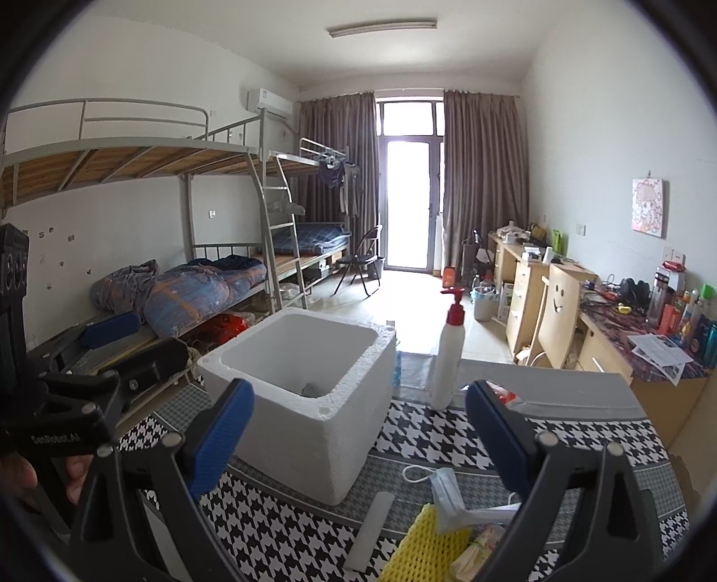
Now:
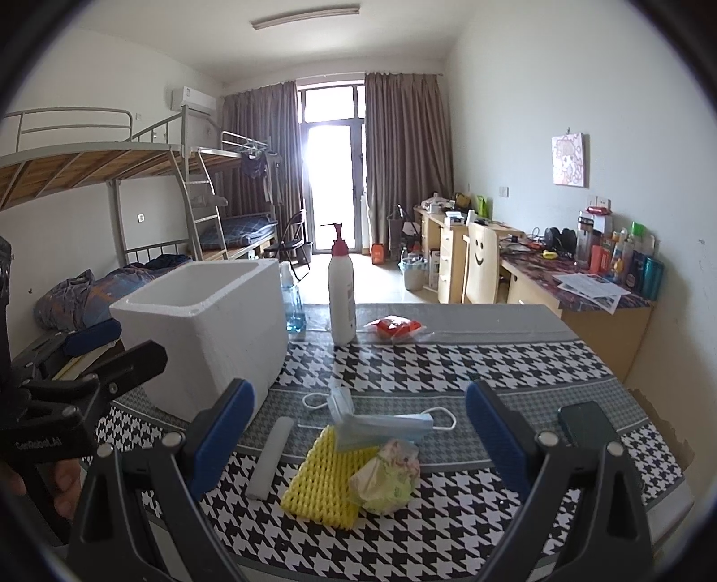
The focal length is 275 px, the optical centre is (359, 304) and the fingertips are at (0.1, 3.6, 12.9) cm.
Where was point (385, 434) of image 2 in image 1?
[486, 523]
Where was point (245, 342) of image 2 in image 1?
[361, 422]
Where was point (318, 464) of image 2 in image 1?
[418, 542]
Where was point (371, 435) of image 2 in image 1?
[475, 523]
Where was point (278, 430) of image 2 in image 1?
[378, 505]
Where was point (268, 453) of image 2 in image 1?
[368, 528]
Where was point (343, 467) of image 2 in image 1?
[440, 546]
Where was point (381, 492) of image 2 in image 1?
[474, 572]
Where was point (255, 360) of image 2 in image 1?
[364, 436]
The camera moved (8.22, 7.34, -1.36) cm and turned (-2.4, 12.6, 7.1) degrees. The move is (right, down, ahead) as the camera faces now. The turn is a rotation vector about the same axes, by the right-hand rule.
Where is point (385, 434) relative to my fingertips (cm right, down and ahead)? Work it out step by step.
Same point in image 1: (486, 523)
Lens distortion: too large to triangulate
Estimated depth ~ 23.2 cm
Right of the camera ~ 2.4 cm
Down from the camera ~ 12.0 cm
From the fingertips = (right, down, depth) - fingertips = (2.4, 12.0, 23.2) - (0.1, 3.6, 12.9) = (2.3, 8.4, 10.3) cm
If I closed now, would that point be between the fingertips? no
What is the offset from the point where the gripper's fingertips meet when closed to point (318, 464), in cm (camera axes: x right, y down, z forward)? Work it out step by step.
Same point in image 1: (418, 542)
Lens distortion: too large to triangulate
Estimated depth ~ 22.9 cm
Right of the camera ~ -3.8 cm
Down from the camera ~ 15.3 cm
From the fingertips = (right, down, depth) - fingertips = (-3.8, 15.3, 22.9) - (0.1, 3.6, 12.9) = (-3.9, 11.7, 10.0) cm
If I closed now, would that point be between the fingertips? no
